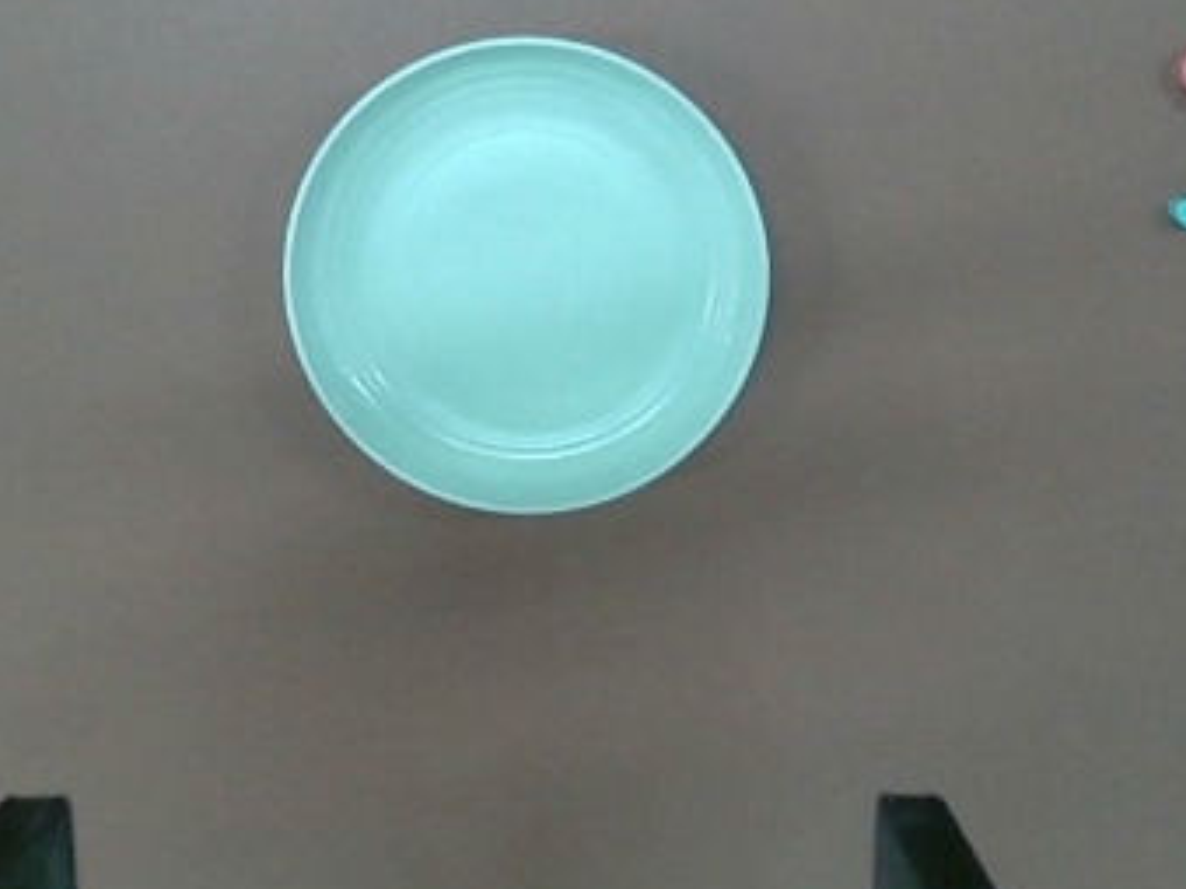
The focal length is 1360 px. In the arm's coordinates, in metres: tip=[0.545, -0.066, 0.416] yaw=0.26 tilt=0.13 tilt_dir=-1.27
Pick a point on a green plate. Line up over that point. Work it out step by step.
Green plate: pixel (526, 271)
Going straight down, the gripper lands at: (533, 242)
Gap right in the image ≈ -0.002 m
Gap up in the image ≈ -0.013 m
Image right, in the arm's axes = (cos(yaw), sin(yaw)) = (cos(0.26), sin(0.26)) = (0.966, 0.257)
Image up, in the arm's axes = (-sin(yaw), cos(yaw)) = (-0.257, 0.966)
Move = gap right · image right + gap up · image up = -0.002 · (0.966, 0.257) + (-0.013) · (-0.257, 0.966) = (0.001, -0.013) m
New position = tip + move = (0.545, -0.066) + (0.001, -0.013) = (0.546, -0.079) m
Length of the move = √(0.001² + (-0.013)²) = 0.013 m
Lined up before the move (within 0.02 m)? 0.013 < 0.02, so yes
